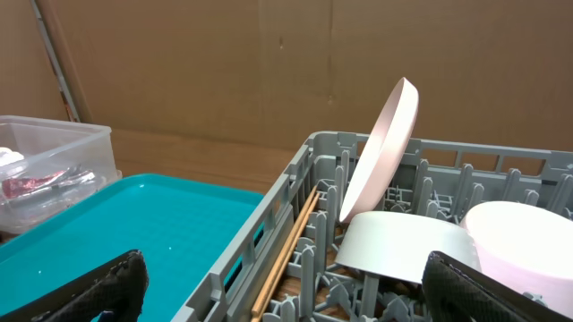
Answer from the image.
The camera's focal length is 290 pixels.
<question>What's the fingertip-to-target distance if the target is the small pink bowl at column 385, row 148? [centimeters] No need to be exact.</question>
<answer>19 cm</answer>
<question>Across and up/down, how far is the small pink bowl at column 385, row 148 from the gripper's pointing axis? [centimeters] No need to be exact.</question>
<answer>9 cm to the right / 3 cm down</answer>
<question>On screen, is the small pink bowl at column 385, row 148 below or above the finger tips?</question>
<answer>above</answer>
